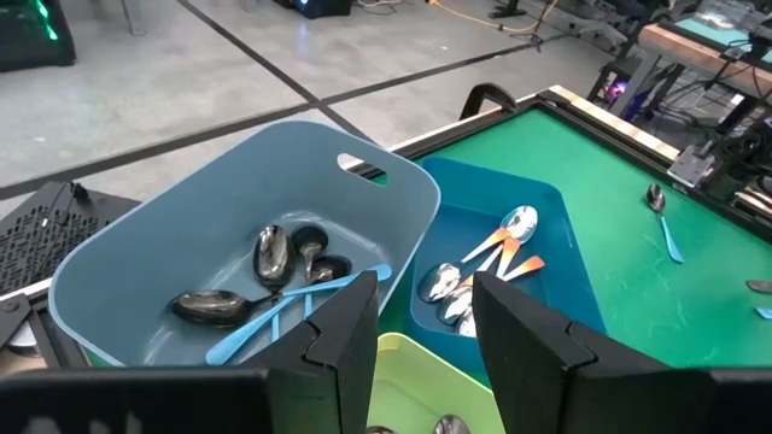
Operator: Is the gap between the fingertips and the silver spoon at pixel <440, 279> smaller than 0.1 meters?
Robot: No
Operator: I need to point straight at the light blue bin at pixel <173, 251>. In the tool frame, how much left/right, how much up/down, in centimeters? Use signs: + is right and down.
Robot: -18.6, 7.5
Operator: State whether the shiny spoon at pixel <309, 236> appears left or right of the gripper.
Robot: left
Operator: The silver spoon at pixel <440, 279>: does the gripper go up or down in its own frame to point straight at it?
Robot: down
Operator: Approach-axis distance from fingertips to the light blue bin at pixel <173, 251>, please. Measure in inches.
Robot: 7.4
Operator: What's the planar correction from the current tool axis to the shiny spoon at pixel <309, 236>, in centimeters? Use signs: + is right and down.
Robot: -9.7, 10.3
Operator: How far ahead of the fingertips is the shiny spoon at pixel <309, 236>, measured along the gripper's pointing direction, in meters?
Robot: 0.288
